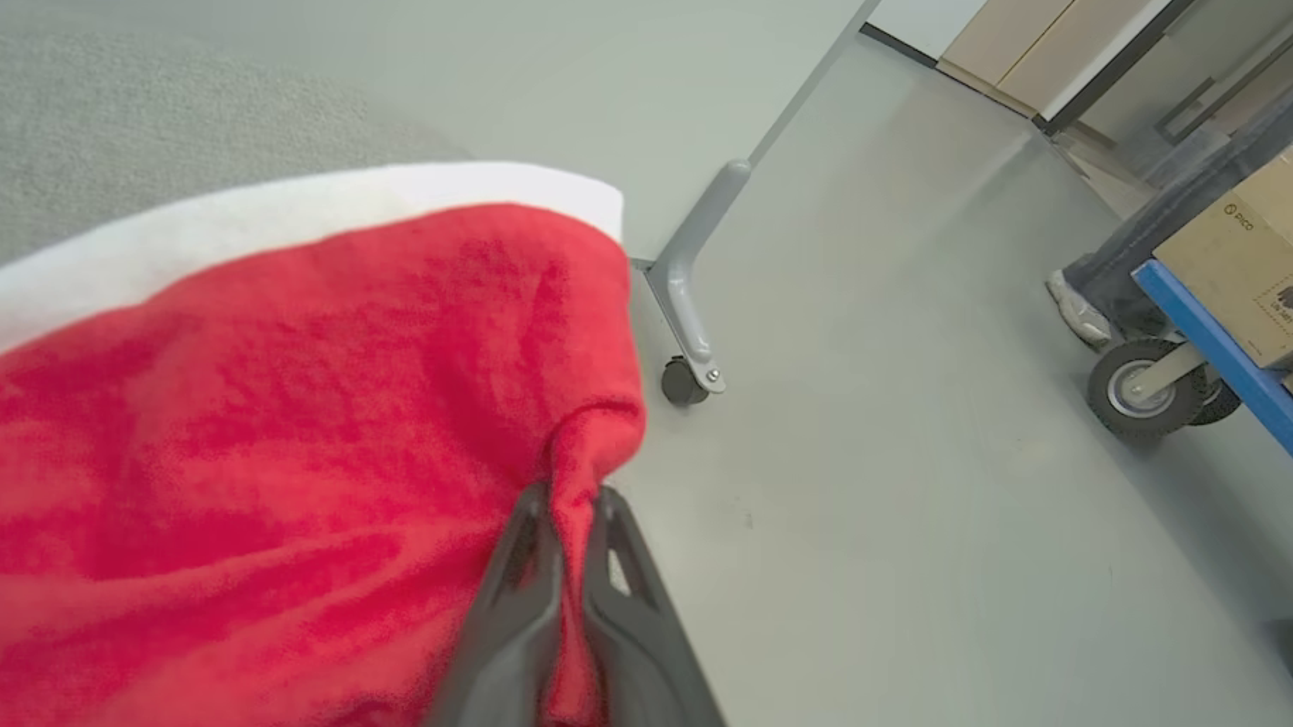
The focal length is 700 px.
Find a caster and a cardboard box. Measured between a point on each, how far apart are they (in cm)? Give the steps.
Caster: at (1146, 417), depth: about 131.1 cm
Cardboard box: at (1290, 257), depth: about 104.9 cm
Offset across the image: about 24.2 cm
Depth offset = 131.1 - 104.9 = 26.2 cm
Total distance = sqrt(offset across the image^2 + depth offset^2) = sqrt(24.2^2 + 26.2^2) = 35.7 cm
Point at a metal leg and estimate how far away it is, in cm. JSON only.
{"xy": [669, 271], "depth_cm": 86.9}
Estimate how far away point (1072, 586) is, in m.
0.985
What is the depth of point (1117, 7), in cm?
257.2
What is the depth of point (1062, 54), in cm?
268.9
